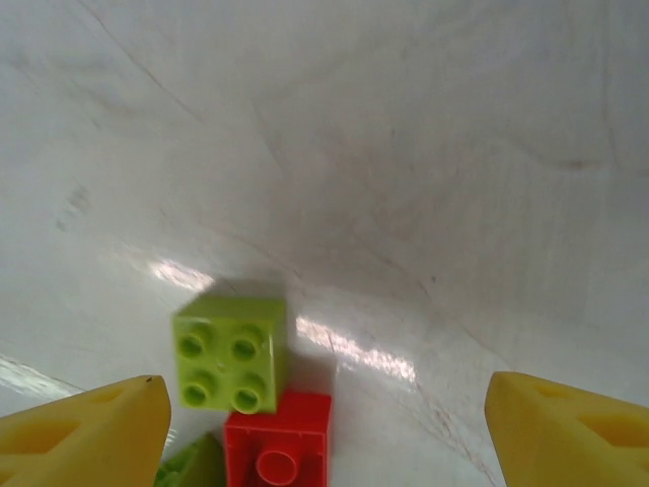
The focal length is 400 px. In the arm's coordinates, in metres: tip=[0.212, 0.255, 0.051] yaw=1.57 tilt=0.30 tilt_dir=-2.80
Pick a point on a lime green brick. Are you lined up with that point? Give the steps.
Lime green brick: pixel (228, 351)
Spot straight below the gripper: (338, 327)
Offset right in the image ≈ -0.031 m
Offset up in the image ≈ 0.000 m
Image right, in the arm's axes = (cos(yaw), sin(yaw)) = (cos(1.57), sin(1.57)) = (0.001, 1.000)
Image up, in the arm's axes = (-sin(yaw), cos(yaw)) = (-1.000, 0.001)
Move = offset right * image right + offset up * image up = -0.031 * (0.001, 1.000) + 0.000 * (-1.000, 0.001) = (0.000, -0.031) m
New position = tip + move = (0.212, 0.255) + (0.000, -0.031) = (0.212, 0.224) m
Length of the move = sqrt(0.000^2 + (-0.031)^2) = 0.031 m
Lined up (within 0.02 m)? 0.031 >= 0.02, so no
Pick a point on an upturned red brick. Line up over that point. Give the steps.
Upturned red brick: pixel (276, 441)
Spot straight below the gripper: (338, 327)
Offset right in the image ≈ -0.019 m
Offset up in the image ≈ -0.032 m
Image right, in the arm's axes = (cos(yaw), sin(yaw)) = (cos(1.57), sin(1.57)) = (0.001, 1.000)
Image up, in the arm's axes = (-sin(yaw), cos(yaw)) = (-1.000, 0.001)
Move = offset right * image right + offset up * image up = -0.019 * (0.001, 1.000) + (-0.032) * (-1.000, 0.001) = (0.032, -0.019) m
New position = tip + move = (0.212, 0.255) + (0.032, -0.019) = (0.244, 0.236) m
Length of the move = sqrt(0.032^2 + (-0.019)^2) = 0.037 m
Lined up to begin with (within 0.02 m)? 0.037 >= 0.02, so no
